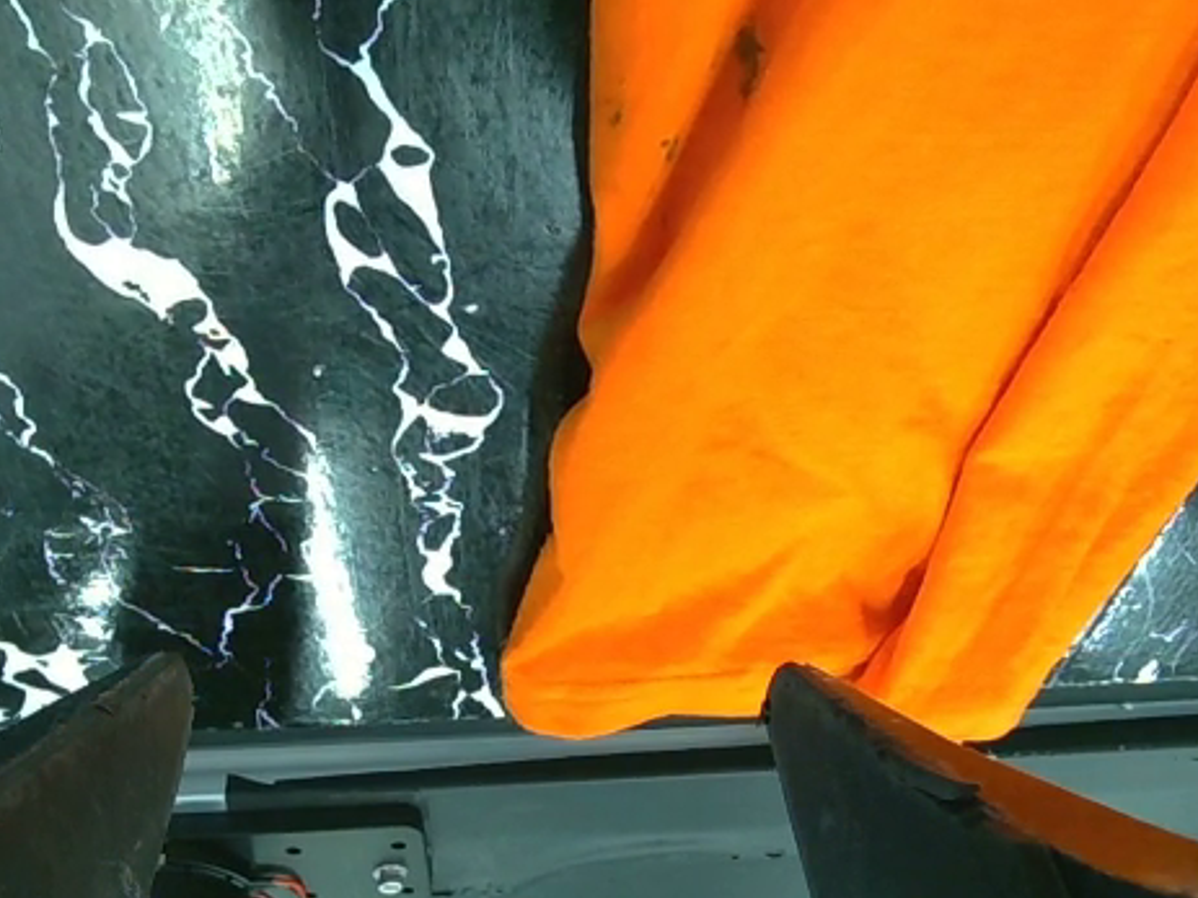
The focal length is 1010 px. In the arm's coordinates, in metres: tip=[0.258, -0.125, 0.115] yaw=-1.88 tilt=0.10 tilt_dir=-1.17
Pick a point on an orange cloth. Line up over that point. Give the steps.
Orange cloth: at (953, 185)
Where the gripper would land: (453, 287)
Gap right in the picture ≈ 0.102 m
Gap up in the picture ≈ 0.024 m
Picture right, in the arm's axes = (cos(yaw), sin(yaw)) = (cos(-1.88), sin(-1.88)) = (-0.304, -0.953)
Picture up, in the arm's axes = (-sin(yaw), cos(yaw)) = (0.953, -0.304)
Move = gap right · picture right + gap up · picture up = 0.102 · (-0.304, -0.953) + 0.024 · (0.953, -0.304) = (-0.008, -0.105) m
Target = tip + move = (0.258, -0.125) + (-0.008, -0.105) = (0.250, -0.230) m
Distance to move = √((-0.008)² + (-0.105)²) = 0.105 m
Lined up before the move (within 0.02 m)? 0.105 ≥ 0.02, so no
